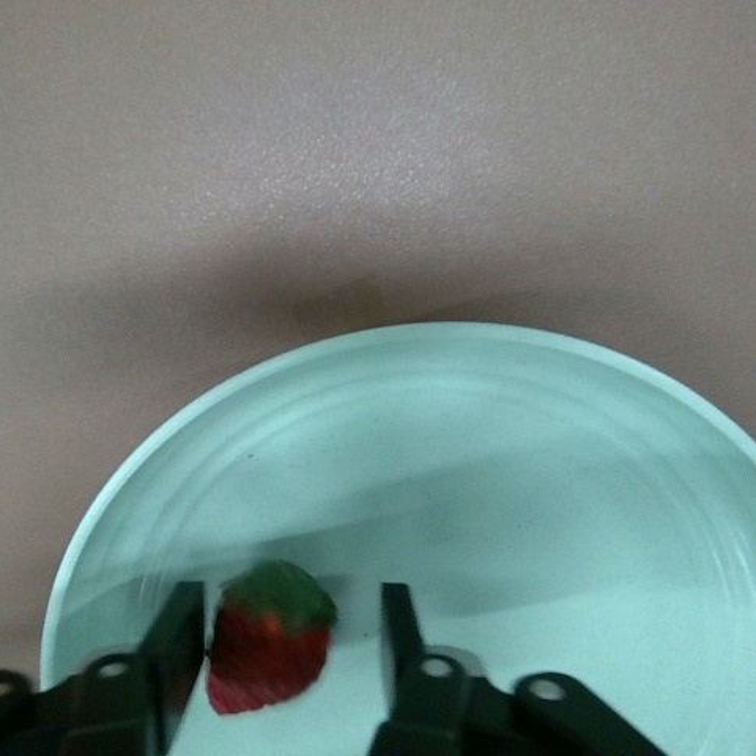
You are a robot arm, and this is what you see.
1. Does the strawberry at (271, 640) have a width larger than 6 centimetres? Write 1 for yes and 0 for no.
0
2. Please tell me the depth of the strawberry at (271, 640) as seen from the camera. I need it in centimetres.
13.8
